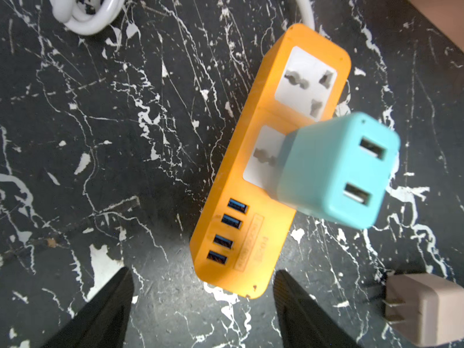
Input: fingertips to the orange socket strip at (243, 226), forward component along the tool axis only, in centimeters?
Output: 2.6 cm
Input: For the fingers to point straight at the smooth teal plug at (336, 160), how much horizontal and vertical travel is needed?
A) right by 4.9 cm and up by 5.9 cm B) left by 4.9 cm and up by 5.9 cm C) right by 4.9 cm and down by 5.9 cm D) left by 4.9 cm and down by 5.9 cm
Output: A)
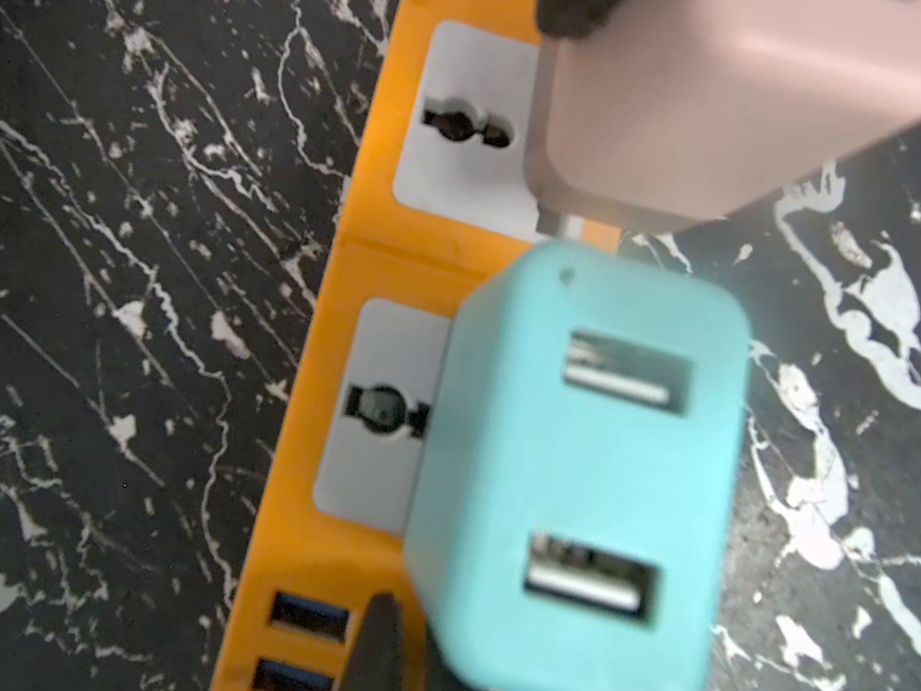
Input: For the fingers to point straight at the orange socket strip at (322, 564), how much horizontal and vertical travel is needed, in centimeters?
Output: left by 1.4 cm and up by 1.6 cm
